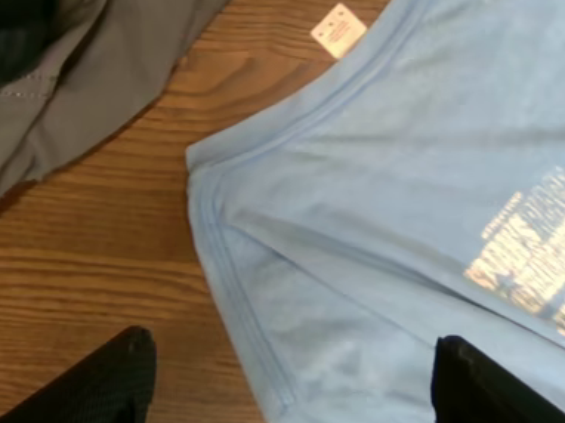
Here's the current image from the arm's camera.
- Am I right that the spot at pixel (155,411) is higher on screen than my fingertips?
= no
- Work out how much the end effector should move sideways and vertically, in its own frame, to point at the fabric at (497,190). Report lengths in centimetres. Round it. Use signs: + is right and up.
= [12, -6]
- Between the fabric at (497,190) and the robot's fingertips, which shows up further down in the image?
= the robot's fingertips
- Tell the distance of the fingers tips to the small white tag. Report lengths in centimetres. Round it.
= 23
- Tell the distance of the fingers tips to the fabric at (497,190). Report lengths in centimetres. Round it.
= 23
